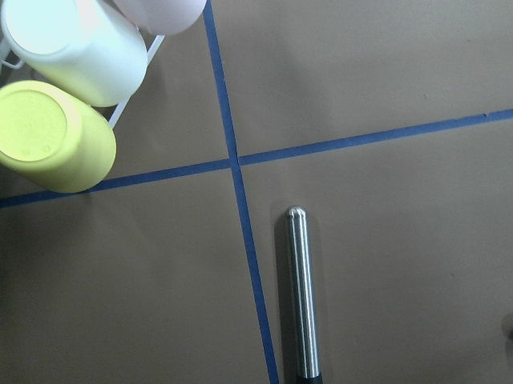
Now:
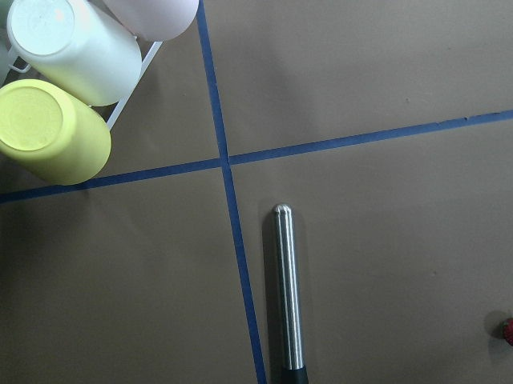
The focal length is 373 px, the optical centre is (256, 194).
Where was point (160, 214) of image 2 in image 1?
[167, 218]
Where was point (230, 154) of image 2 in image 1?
[240, 155]
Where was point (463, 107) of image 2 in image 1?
[483, 103]
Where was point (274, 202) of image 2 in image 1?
[287, 204]
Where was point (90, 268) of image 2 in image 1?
[94, 276]
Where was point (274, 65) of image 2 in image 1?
[285, 59]
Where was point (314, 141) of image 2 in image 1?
[328, 139]
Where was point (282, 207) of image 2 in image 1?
[296, 210]
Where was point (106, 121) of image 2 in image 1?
[108, 122]
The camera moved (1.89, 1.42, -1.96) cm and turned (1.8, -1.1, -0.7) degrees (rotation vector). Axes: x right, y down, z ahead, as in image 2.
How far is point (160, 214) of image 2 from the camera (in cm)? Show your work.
In image 1: (167, 218)
Lens distortion: small
With the camera's turn undone = (167, 218) rotated by (-1.8, 1.1, 0.7) degrees = (174, 229)
Disparity in y = 229 − 214 = 15 px
Pixels from centre = 229 − 194 = 35 px
Depth = (focal length × move down − pixels from centre × move ahead) ÷ disparity = (373 × 1.42 − 35 × (-1.96)) ÷ 15 = (529.66 − (-68.6)) ÷ 15 = 598.26 ÷ 15 = 39.9 cm
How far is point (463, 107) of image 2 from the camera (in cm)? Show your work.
In image 1: (483, 103)
Lens distortion: small
With the camera's turn undone = (483, 103) rotated by (-1.8, 1.1, 0.7) degrees = (492, 117)
Disparity in x = 492 − 463 = 29 px
Pixels from centre = 492 − 256 = 236 px
Depth = (focal length × move right − pixels from centre × move ahead) ÷ disparity = (373 × 1.89 − 236 × (-1.96)) ÷ 29 = (704.97 − (-462.56)) ÷ 29 = 1167.53 ÷ 29 = 40.3 cm
